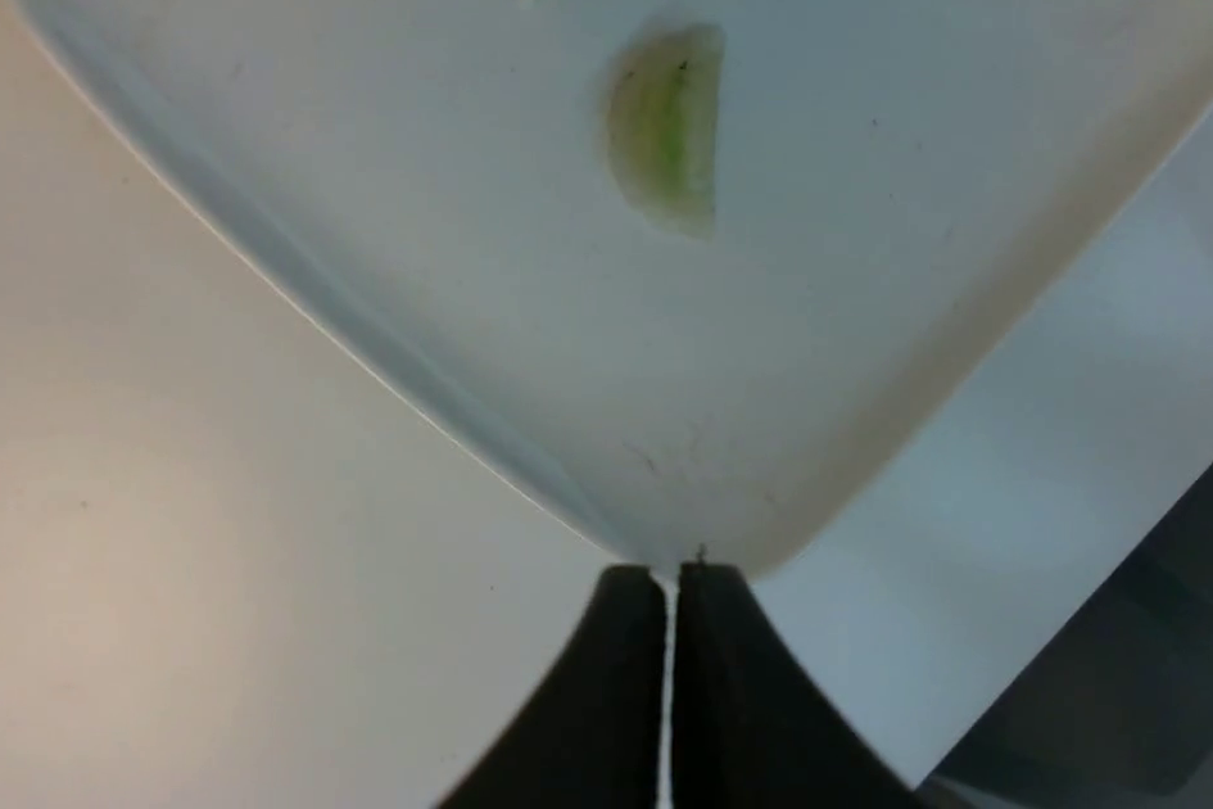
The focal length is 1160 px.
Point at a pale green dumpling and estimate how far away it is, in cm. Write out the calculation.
Position in the image: (662, 111)
Edges: (658, 225), (669, 35)
Span in pixels = √((669 − 658)² + (225 − 35)²) = 190 px
True span ≈ 4.4 cm
Depth = focal length × true span ÷ span in pixels = 1160 × 4.4 ÷ 190 = 26.9 cm
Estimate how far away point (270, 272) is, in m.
0.252
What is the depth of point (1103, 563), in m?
0.339
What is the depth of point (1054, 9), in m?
0.303
